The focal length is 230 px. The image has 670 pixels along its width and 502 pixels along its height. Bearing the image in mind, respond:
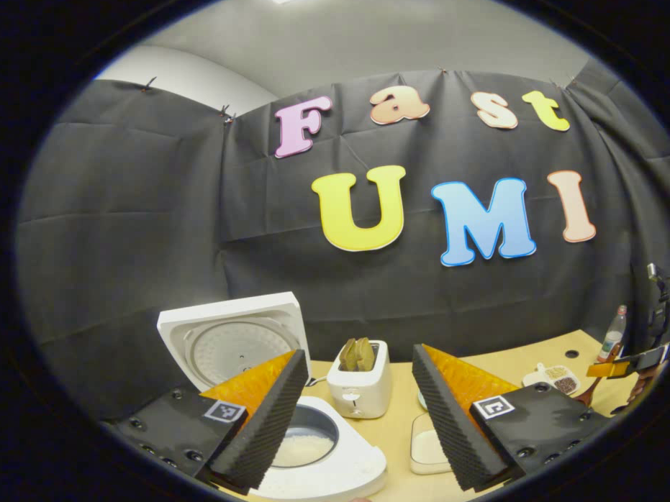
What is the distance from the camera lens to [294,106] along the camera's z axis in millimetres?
933

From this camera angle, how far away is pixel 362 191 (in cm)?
85.1

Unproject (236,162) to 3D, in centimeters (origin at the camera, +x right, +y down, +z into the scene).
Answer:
(-52.8, -52.6, 105.1)

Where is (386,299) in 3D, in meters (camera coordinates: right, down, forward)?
(0.189, 0.207, 0.827)

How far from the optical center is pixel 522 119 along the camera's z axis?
0.556m

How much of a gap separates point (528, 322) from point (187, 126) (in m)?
1.853

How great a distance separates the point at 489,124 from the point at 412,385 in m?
1.143

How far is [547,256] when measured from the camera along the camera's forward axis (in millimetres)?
578

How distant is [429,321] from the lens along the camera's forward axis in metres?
0.770

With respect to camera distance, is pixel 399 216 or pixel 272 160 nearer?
pixel 399 216

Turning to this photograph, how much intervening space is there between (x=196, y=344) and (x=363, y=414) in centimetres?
45.9

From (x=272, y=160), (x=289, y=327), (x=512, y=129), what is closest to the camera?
(x=289, y=327)

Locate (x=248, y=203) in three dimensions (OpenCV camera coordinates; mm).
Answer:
(-412, -251, 1017)

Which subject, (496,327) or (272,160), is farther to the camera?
(272,160)

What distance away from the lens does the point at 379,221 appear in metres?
0.840

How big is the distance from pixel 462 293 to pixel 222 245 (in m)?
1.089

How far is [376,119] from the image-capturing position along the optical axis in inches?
31.91

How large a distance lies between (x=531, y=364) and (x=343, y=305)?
787mm

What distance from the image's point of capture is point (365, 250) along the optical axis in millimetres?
849

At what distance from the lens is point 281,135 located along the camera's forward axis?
3.184 ft

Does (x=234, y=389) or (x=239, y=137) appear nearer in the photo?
(x=234, y=389)

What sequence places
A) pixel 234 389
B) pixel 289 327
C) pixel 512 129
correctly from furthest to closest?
pixel 512 129 → pixel 289 327 → pixel 234 389

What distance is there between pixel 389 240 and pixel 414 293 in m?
0.237
